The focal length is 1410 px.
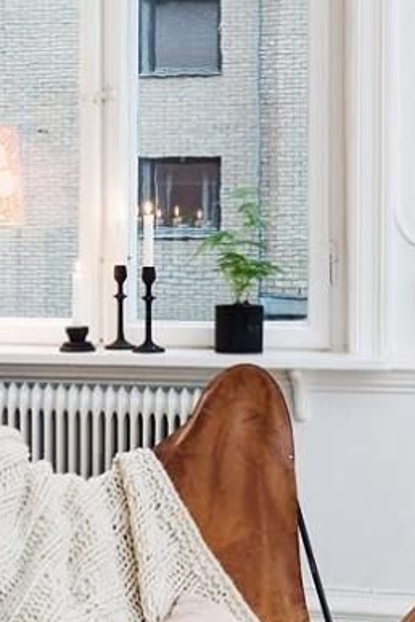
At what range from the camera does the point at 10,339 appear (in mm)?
3876

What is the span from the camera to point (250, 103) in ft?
12.4

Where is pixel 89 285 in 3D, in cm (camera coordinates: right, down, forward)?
(-32, -7, 384)

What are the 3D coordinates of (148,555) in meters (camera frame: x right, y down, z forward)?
(-0.12, 0.48, 2.81)

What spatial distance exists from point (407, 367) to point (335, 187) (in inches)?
20.4

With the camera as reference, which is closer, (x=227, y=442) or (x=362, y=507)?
(x=227, y=442)

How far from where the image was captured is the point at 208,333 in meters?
3.79

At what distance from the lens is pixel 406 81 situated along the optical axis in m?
3.55

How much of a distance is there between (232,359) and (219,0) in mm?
994

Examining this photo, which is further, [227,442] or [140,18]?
[140,18]

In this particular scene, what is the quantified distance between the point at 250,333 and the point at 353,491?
471 millimetres

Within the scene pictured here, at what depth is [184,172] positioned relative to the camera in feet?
12.5

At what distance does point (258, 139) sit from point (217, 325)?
0.52 meters

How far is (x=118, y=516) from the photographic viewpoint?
9.32 ft

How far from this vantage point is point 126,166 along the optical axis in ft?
12.5

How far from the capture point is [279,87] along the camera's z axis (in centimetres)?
376

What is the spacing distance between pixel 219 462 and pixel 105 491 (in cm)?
25

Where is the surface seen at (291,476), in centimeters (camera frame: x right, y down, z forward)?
(17, 34, 297)

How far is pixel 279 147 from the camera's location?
12.4 feet

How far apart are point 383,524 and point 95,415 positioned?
0.78 metres

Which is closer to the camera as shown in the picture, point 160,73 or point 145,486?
point 145,486
